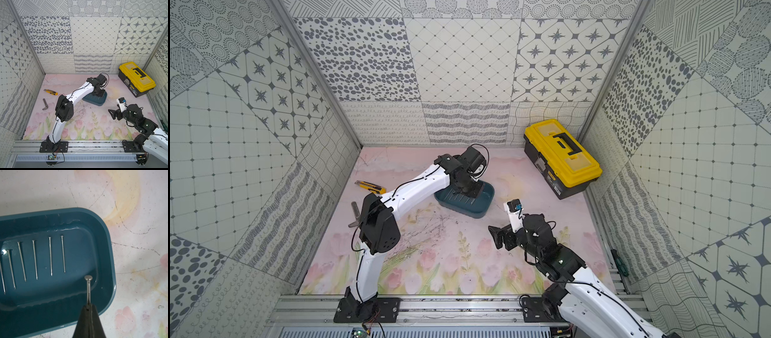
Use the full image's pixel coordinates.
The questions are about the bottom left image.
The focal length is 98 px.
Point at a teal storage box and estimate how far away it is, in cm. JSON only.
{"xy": [106, 263], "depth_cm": 17.4}
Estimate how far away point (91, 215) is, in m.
0.143
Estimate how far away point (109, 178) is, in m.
0.206
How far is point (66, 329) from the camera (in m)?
0.224
